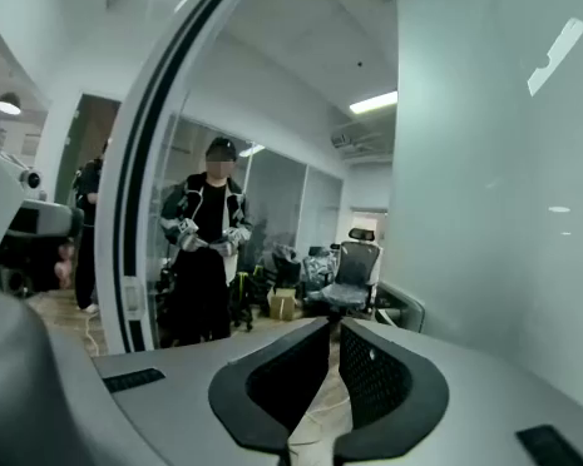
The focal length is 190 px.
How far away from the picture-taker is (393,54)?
1.73m

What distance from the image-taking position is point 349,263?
214.7cm

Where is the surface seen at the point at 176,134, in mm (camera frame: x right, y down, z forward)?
(-1438, -1158, 2031)

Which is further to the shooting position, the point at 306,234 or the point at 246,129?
the point at 306,234

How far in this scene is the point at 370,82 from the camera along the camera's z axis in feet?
7.65

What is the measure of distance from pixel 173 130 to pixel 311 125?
2.29 meters

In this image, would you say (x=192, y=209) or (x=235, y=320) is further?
(x=235, y=320)

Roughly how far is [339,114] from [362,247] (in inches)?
121.79

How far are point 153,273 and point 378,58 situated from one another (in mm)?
3936

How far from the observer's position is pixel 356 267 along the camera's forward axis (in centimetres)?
210.4

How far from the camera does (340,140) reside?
361.9cm

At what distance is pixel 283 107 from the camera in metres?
2.80

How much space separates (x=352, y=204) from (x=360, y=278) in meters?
2.56

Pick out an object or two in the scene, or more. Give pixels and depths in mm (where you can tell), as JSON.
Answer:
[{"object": "door", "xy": [525, 186]}, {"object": "person", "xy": [206, 247], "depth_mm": 1164}]

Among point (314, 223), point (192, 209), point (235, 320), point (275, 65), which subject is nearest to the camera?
point (192, 209)

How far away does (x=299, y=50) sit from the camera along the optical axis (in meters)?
2.09

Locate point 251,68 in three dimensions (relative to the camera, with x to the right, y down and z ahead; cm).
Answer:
(-70.4, -243.8, 230.6)

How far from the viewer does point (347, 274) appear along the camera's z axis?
2.17 m
